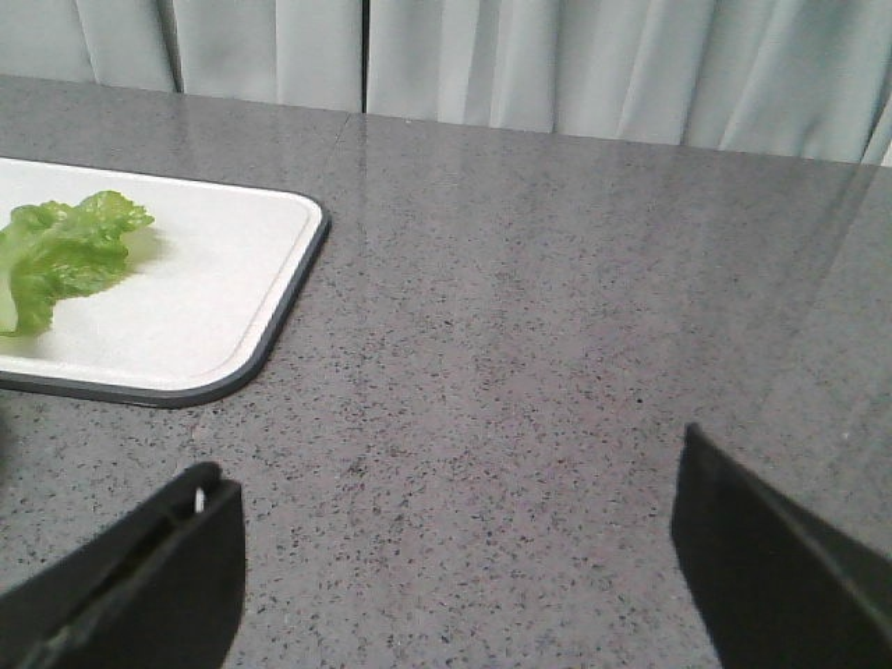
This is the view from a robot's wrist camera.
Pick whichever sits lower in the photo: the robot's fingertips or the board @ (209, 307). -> The robot's fingertips
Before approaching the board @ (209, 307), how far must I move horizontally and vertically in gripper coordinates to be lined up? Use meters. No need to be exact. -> 0.15 meters left; 0.07 meters down
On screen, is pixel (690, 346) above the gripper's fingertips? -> Yes
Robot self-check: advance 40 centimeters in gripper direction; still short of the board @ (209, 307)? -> No
